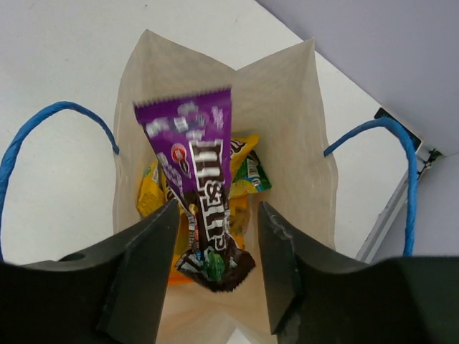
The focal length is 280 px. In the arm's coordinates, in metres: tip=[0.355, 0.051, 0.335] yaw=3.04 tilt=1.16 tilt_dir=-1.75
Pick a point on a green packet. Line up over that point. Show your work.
Green packet: pixel (251, 179)
Where the gripper would land: (191, 238)
Error right in the image ≈ 0.078 m
Error up in the image ≈ 0.079 m
Image right, in the arm's axes = (cos(yaw), sin(yaw)) = (cos(3.04), sin(3.04)) = (-0.995, 0.101)
Image up, in the arm's axes = (-sin(yaw), cos(yaw)) = (-0.101, -0.995)
Move = error right * image right + error up * image up = 0.078 * (-0.995, 0.101) + 0.079 * (-0.101, -0.995) = (-0.086, -0.071) m
New position = tip + move = (0.355, 0.051) + (-0.086, -0.071) = (0.269, -0.020) m
Distance to move = sqrt((-0.086)^2 + (-0.071)^2) = 0.112 m
Lined up to begin with (within 0.02 m)? 0.112 >= 0.02, so no
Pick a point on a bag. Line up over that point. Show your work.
Bag: pixel (277, 105)
Where the gripper would land: (191, 238)
Error right in the image ≈ 0.078 m
Error up in the image ≈ 0.132 m
Image right, in the arm's axes = (cos(yaw), sin(yaw)) = (cos(3.04), sin(3.04)) = (-0.995, 0.101)
Image up, in the arm's axes = (-sin(yaw), cos(yaw)) = (-0.101, -0.995)
Move = error right * image right + error up * image up = 0.078 * (-0.995, 0.101) + 0.132 * (-0.101, -0.995) = (-0.091, -0.123) m
New position = tip + move = (0.355, 0.051) + (-0.091, -0.123) = (0.264, -0.072) m
Distance to move = sqrt((-0.091)^2 + (-0.123)^2) = 0.153 m
Lined up to begin with (within 0.02 m)? 0.153 >= 0.02, so no
